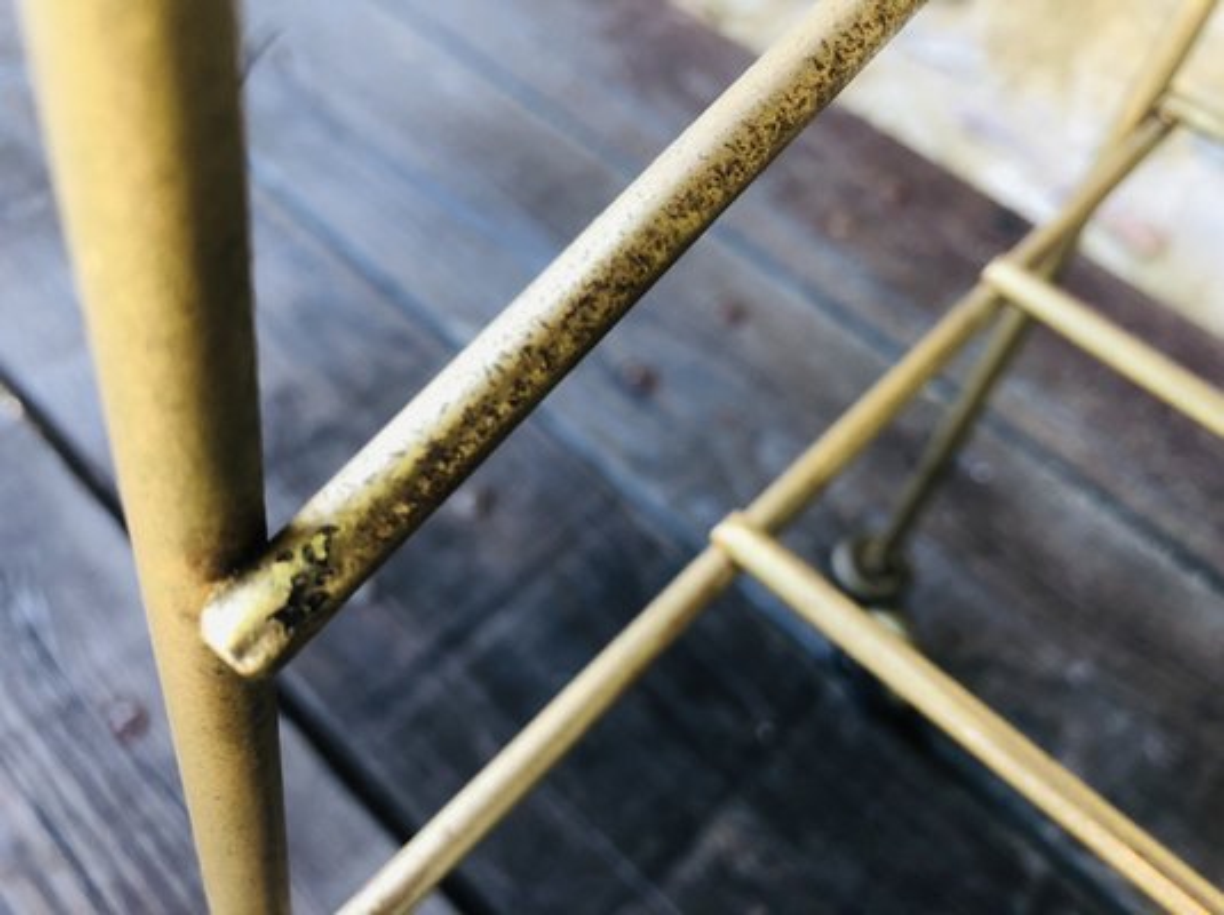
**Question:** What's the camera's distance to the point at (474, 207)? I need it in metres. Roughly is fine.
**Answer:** About 0.52 metres

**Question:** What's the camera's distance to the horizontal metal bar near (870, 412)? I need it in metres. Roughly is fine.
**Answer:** About 0.37 metres

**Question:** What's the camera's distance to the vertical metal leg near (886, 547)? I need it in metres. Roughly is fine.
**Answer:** About 0.45 metres

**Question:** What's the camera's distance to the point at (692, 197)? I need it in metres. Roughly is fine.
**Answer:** About 0.25 metres

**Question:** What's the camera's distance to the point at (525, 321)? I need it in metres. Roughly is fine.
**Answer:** About 0.24 metres

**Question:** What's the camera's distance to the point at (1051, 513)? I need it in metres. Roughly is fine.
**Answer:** About 0.48 metres

